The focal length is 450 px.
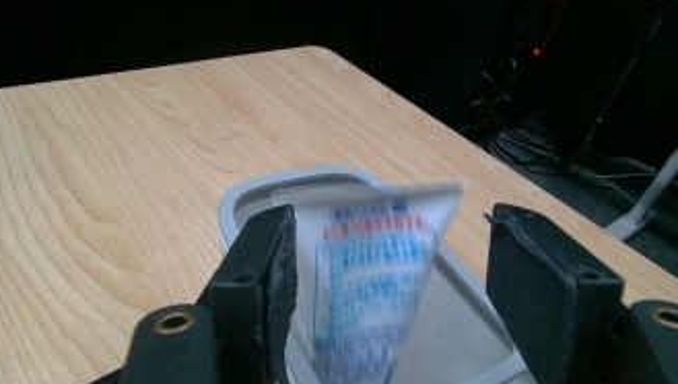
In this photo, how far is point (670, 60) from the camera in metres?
1.50

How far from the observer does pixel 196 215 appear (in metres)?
0.32

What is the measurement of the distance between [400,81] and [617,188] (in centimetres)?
90.5

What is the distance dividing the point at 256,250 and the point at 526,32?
183.7cm

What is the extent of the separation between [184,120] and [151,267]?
0.579ft

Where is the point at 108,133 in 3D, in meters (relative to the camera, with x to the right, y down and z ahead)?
(-0.194, -0.049, 0.386)

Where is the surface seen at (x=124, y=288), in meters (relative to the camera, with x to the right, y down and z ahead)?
(-0.127, 0.057, 0.269)

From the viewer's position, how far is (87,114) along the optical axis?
1.321 ft

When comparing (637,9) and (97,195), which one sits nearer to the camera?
(97,195)

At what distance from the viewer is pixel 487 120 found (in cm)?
173.9

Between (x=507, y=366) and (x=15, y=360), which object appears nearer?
(x=507, y=366)

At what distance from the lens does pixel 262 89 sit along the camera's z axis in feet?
1.59

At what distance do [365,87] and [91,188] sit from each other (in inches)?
12.22

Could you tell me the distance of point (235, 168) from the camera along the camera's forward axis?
0.37 m

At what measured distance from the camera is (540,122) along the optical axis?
6.105 feet

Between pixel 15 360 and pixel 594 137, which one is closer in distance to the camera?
pixel 15 360

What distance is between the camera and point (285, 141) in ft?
1.36
